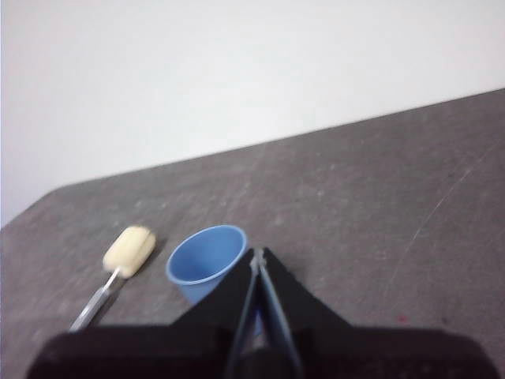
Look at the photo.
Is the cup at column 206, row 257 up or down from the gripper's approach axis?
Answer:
down
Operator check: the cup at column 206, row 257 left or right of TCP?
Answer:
left
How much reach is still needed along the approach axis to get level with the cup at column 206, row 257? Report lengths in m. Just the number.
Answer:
0.218
